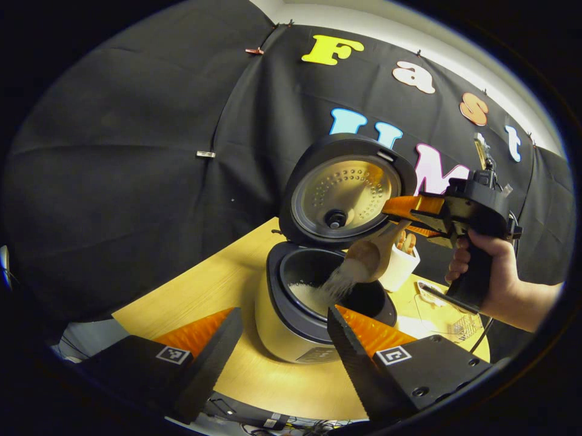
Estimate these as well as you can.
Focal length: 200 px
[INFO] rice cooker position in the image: (285, 330)
